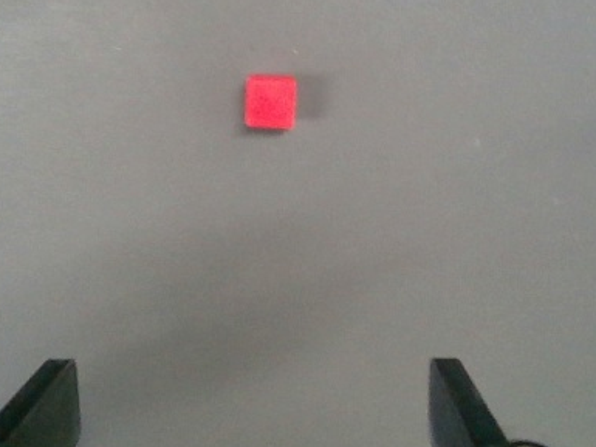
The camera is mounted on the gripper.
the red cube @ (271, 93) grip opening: 3.7 centimetres
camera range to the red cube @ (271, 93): 45.2 centimetres
